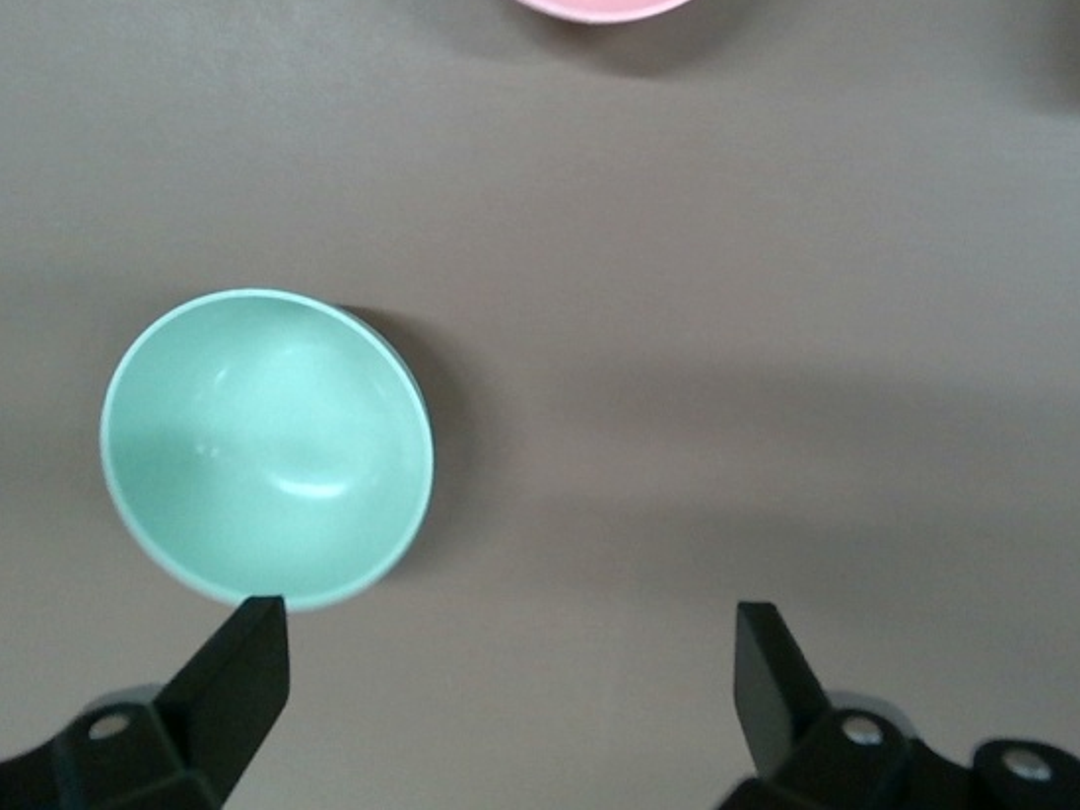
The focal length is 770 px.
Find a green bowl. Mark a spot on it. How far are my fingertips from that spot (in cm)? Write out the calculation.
Where the fingertips would meet: at (518, 617), depth ≈ 16.4 cm
Green bowl: at (269, 440), depth ≈ 35.8 cm
Forward = object depth − fingertip depth = 35.8 − 16.4 = 19.4 cm
Right of the fingertips ≈ -13.0 cm
Down from the fingertips ≈ -1.2 cm
Distance = √(forward² + right² + down²) = √(19.4² + (-13.0)² + (-1.2)²) = 23.4 cm
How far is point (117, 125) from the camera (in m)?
0.333
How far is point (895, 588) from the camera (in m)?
0.366
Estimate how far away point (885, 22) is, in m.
0.319
